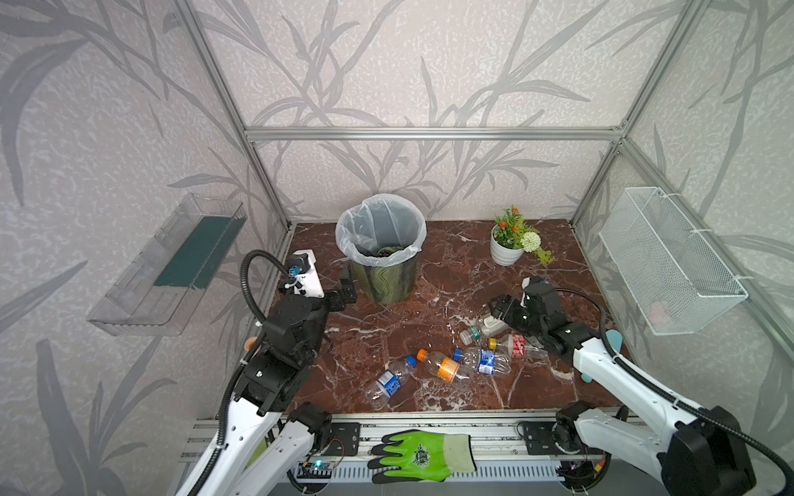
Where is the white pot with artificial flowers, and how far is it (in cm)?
(512, 235), 99.5 cm
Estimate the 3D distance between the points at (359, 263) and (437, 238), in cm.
46.6
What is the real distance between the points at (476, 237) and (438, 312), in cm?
36.2
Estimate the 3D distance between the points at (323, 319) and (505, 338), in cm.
56.4
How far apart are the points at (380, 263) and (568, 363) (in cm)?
46.9
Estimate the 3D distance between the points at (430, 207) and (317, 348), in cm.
80.8
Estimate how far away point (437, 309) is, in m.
0.98
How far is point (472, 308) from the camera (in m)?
0.98
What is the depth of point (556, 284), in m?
1.04
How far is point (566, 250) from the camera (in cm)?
114.4
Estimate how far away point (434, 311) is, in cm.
98.0
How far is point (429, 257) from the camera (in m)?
1.13
